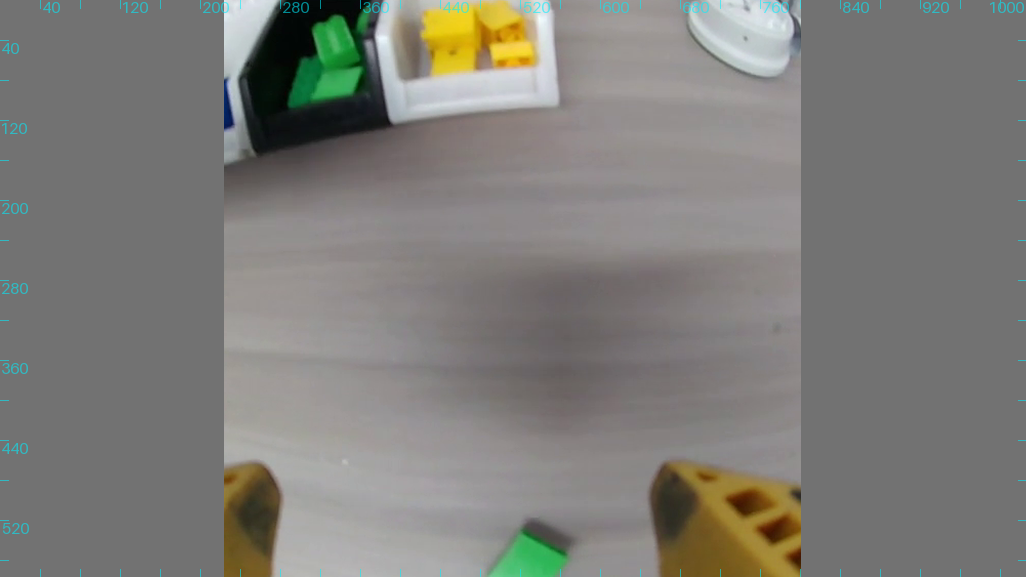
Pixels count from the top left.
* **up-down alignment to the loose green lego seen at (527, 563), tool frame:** Down by 134 millimetres
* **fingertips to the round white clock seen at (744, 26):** 397 millimetres
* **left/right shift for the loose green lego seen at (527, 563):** Right by 29 millimetres
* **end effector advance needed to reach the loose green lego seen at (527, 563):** 41 millimetres
